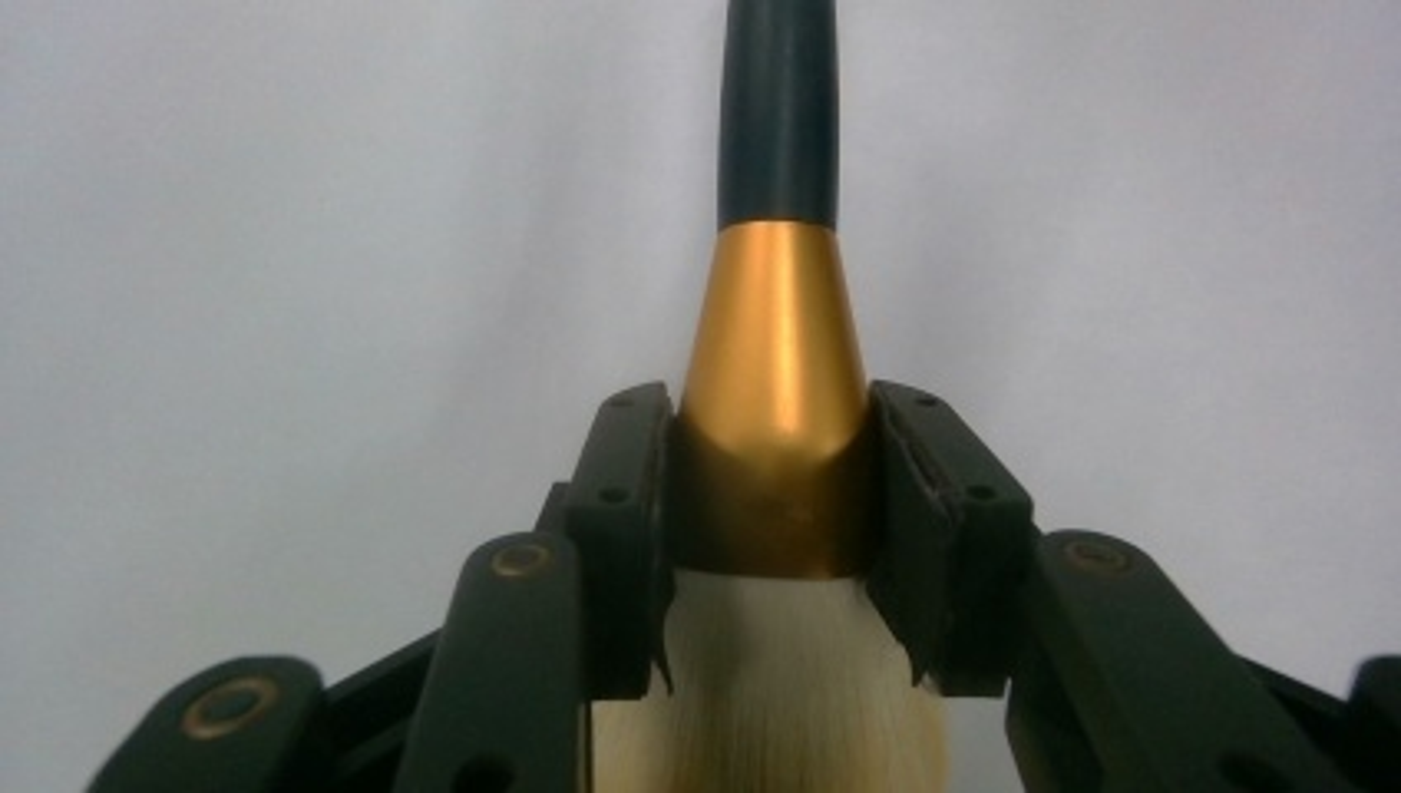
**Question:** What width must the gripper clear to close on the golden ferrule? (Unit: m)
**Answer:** Approximately 0.022 m.

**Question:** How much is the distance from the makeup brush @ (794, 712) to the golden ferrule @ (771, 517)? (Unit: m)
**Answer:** Approximately 0.020 m.

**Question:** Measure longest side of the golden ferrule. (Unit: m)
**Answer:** Approximately 0.041 m.

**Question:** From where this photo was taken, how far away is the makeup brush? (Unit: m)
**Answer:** Approximately 0.075 m.

